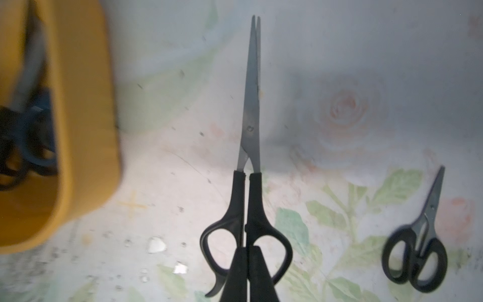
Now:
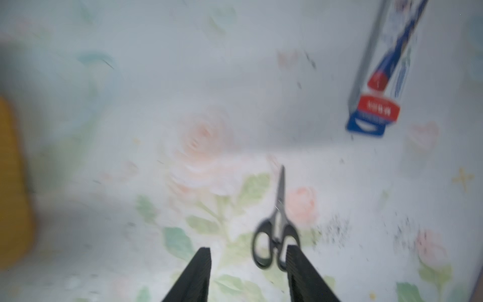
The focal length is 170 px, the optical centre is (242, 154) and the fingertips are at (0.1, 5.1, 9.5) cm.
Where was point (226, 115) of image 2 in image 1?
[382, 86]
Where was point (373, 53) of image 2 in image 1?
out of view
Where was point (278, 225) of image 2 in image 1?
[421, 236]
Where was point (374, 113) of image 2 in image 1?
out of view
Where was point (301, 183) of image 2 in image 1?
[460, 192]
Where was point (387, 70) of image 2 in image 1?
out of view
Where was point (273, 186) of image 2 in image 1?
[424, 188]
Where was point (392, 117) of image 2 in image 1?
out of view
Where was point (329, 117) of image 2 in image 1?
out of view
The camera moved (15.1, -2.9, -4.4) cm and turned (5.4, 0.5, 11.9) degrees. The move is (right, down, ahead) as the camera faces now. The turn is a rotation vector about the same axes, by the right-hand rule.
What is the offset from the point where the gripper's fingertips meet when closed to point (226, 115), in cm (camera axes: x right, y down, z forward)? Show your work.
Same point in image 1: (382, 86)
Lens distortion: small
With the camera's turn undone = (382, 86) rotated by (-5.4, -0.5, -11.9) degrees = (360, 79)
Shift in x = 360 - 226 = 134 px
Pixels from centre = 360 - 242 = 118 px
Depth = (focal length * move right - pixels from centre * move ahead) / shift = (170 * 15.1 - 118 * (-4.4)) / 134 = (2567 - (-519.2)) / 134 = 3086.2 / 134 = 23.0 cm
Right of the camera ~ -2.2 cm
Down from the camera ~ -5.0 cm
Offset = (right, down, depth) - fingertips = (-2.2, -5.0, 23.0) - (0.1, 5.1, 9.5) = (-2.3, -10.1, 13.5) cm
Between the fingers? no
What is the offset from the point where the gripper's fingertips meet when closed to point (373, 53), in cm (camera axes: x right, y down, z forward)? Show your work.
Same point in image 1: out of view, so can't triangulate
Estimated depth ~ 21.2 cm
Right of the camera ~ 16.5 cm
Down from the camera ~ -11.8 cm
Offset = (right, down, depth) - fingertips = (16.5, -11.8, 21.2) - (0.1, 5.1, 9.5) = (16.4, -16.9, 11.7) cm
Between the fingers? no
